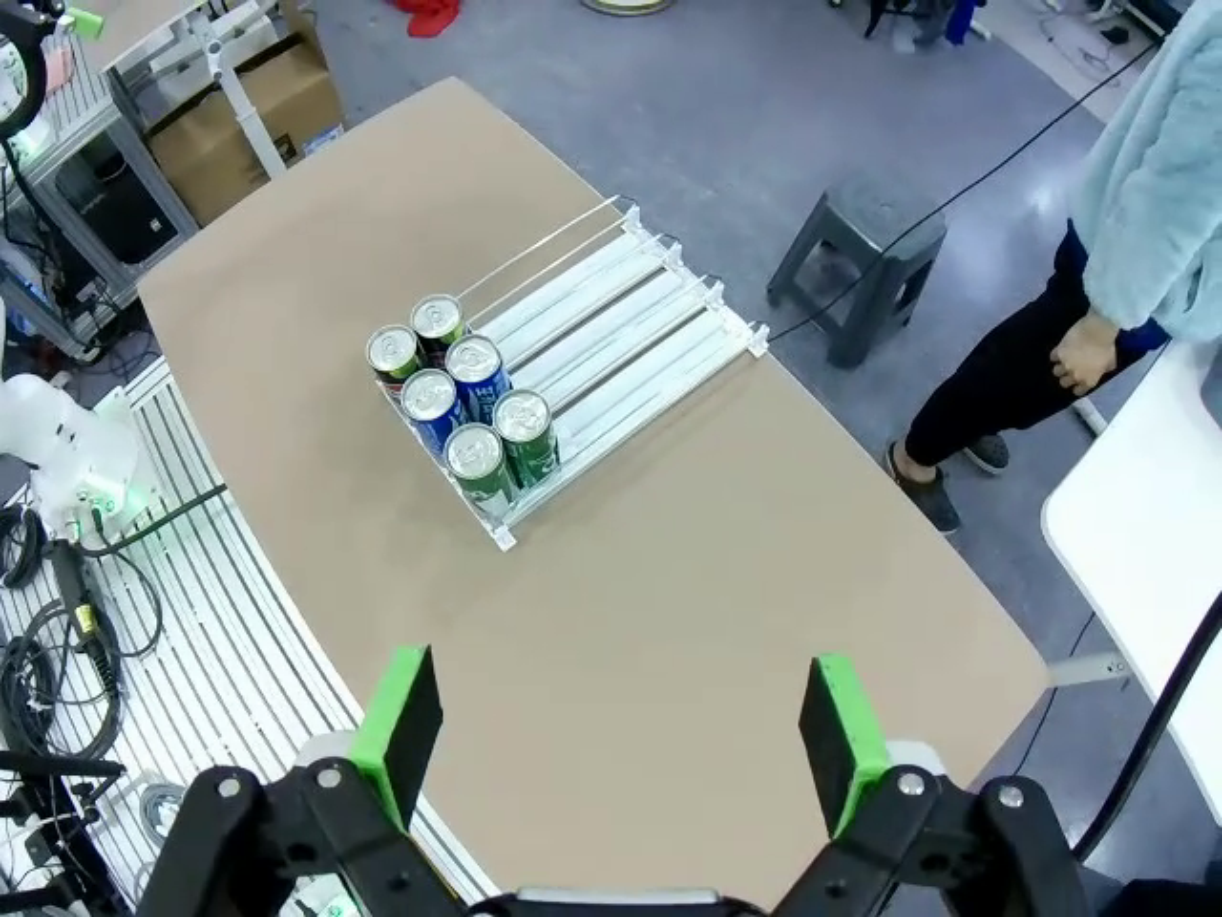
To fit around the green can at x=520, y=415, the fingers should spread 4.5cm.
